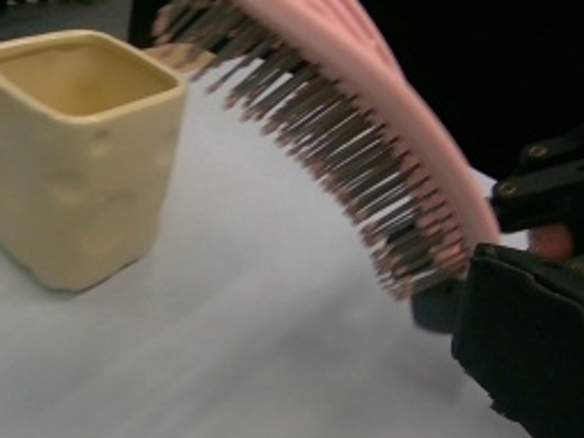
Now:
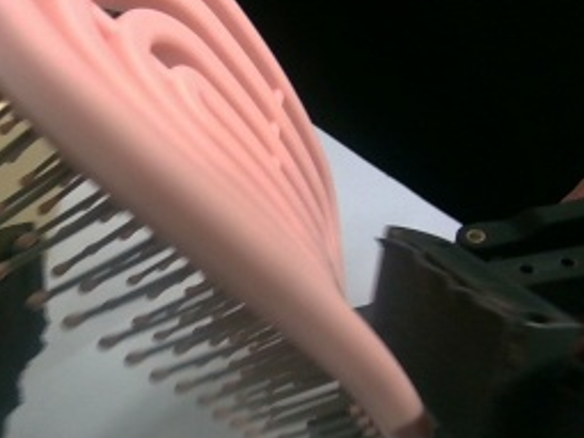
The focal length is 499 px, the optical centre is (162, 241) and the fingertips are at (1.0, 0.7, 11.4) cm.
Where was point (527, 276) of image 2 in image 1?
[583, 173]
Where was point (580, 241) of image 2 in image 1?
out of view
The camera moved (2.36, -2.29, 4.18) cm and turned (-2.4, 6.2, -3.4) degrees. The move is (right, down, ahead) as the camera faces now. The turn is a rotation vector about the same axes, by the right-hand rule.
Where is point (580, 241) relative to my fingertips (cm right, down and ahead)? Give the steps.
Match in image 1: out of view, so can't triangulate
Estimated depth ≈ 14.3 cm
Right of the camera = (x - centre x) · depth / focal length = (580 - 162) · 14.3 / 499 = 12.0 cm
Down from the camera = (y - centre y) · depth / focal length = (241 - 241) · 14.3 / 499 = 0.0 cm
Offset = (right, down, depth) - fingertips = (12.0, 0.0, 14.3) - (1.0, 0.7, 11.4) = (11.0, -0.7, 2.9) cm
If I closed now, would that point be between the fingertips? no
